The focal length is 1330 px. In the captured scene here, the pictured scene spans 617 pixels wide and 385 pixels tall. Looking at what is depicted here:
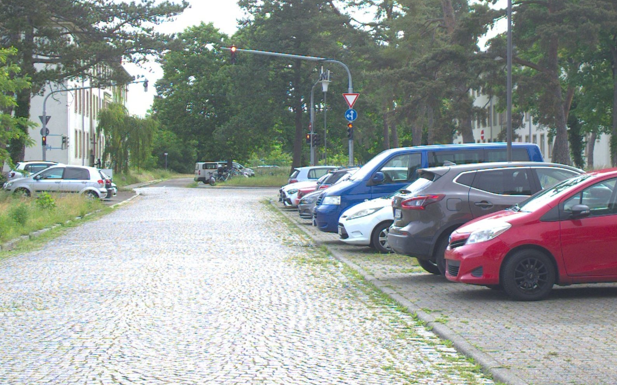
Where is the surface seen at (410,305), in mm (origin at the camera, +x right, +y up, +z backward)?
(1149, -1275, -15106)

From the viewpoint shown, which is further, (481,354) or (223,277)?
(223,277)

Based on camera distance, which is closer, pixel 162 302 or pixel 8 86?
pixel 162 302

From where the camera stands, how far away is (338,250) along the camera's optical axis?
24772 millimetres

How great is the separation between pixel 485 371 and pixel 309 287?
6.64 m

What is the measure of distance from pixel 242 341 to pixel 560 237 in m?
5.01

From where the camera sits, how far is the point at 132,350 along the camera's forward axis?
35.2ft

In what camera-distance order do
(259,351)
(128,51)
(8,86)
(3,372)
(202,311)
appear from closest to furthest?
(3,372) < (259,351) < (202,311) < (8,86) < (128,51)

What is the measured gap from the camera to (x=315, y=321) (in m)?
13.2

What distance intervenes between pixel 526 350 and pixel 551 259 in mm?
3805

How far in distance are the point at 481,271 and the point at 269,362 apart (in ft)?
17.8

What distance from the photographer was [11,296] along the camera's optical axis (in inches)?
606

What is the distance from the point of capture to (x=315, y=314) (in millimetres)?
13765

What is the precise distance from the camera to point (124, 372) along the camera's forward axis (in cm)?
968

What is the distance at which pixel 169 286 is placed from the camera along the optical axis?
16.4 m

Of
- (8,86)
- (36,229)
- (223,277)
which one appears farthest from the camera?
(8,86)

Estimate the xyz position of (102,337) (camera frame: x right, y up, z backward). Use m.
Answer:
(-1.79, -1.26, -11.61)

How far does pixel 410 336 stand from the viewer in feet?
40.7

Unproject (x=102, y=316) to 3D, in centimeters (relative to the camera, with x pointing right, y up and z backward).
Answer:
(-205, -123, -1330)

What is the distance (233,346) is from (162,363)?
3.93 ft

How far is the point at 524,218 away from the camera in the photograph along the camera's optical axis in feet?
49.8

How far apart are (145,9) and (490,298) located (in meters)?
55.0

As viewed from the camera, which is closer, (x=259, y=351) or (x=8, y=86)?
(x=259, y=351)
